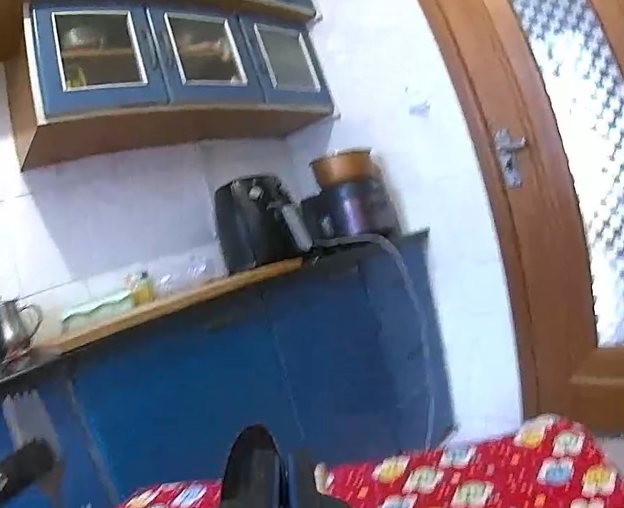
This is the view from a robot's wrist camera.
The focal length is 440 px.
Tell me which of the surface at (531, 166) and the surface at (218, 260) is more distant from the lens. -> the surface at (218, 260)
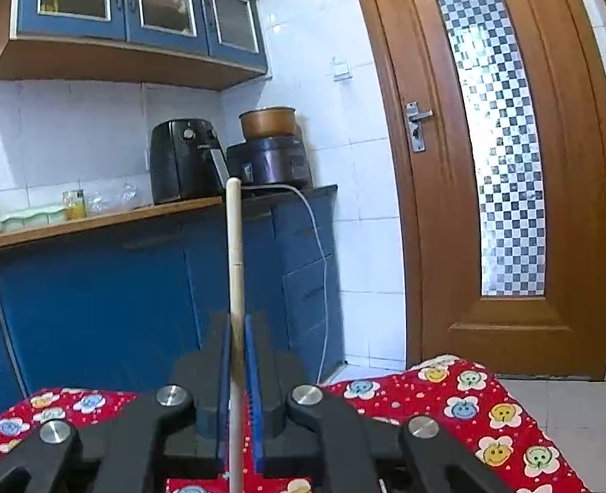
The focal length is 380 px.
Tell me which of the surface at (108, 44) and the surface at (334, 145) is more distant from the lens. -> the surface at (334, 145)
